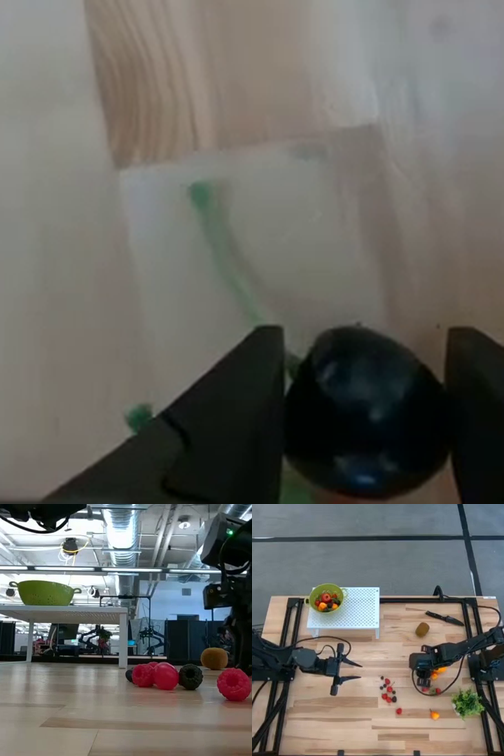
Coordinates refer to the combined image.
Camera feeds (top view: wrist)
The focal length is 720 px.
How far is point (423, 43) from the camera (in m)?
0.114
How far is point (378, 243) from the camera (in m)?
0.115
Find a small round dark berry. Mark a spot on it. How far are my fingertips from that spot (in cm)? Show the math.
Where the fingertips would meet: pixel (370, 354), depth ≈ 10.9 cm
Small round dark berry: pixel (362, 414), depth ≈ 9.7 cm
Ahead = object depth - fingertip depth = 9.7 - 10.9 = -1.2 cm
Right of the fingertips ≈ -0.2 cm
Down from the fingertips ≈ 0.6 cm
Total distance = √(ahead² + right² + down²) = √((-1.2)² + (-0.2)² + 0.6²) = 1.4 cm
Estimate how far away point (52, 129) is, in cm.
11.3
